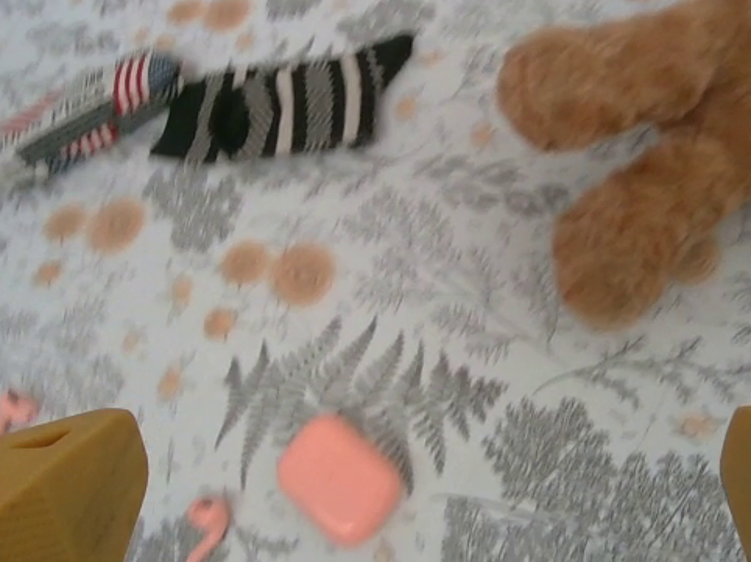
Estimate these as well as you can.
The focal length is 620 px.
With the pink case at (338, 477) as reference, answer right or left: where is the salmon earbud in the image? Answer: Left
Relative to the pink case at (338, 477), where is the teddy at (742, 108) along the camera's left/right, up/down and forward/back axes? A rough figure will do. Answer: Right: 194 millimetres / up: 177 millimetres / forward: 1 millimetre
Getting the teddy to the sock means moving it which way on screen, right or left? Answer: Left
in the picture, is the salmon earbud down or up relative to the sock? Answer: Down
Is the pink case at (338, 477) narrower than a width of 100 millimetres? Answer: Yes
